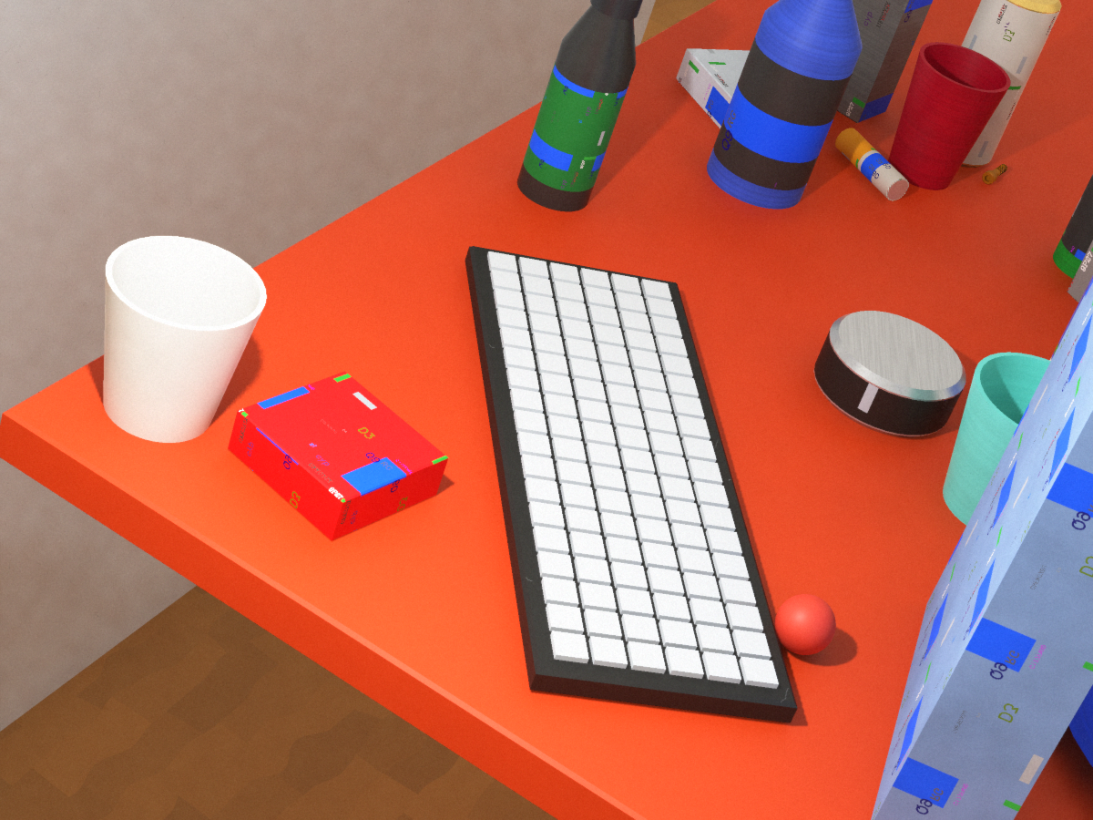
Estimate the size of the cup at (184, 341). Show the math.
True size ≈ 10.1 cm
Edges: (183, 441), (186, 238)
Apparent size = sqrt((186 - 183)^2 + (441 - 238)^2) = 203 px
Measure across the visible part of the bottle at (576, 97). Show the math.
True size ≈ 4.6 cm
Edges: (547, 88), (618, 112)
Apparent size = sqrt((618 - 547)^2 + (112 - 88)^2) = 75 px
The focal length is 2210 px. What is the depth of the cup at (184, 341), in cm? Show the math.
Depth = focal length * true size / apparent size = 2210 * 10.1 / 203 = 110.0 cm
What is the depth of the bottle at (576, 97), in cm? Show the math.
Depth = focal length * true size / apparent size = 2210 * 4.6 / 75 = 135.5 cm
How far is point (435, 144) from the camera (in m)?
2.301
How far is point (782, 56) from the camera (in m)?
1.408
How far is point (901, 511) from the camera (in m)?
1.227
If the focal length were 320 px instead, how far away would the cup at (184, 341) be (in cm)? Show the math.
Depth = focal length * true size / apparent size = 320 * 10.1 / 203 = 15.9 cm
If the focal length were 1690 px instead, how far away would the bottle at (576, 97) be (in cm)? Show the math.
Depth = focal length * true size / apparent size = 1690 * 4.6 / 75 = 103.7 cm
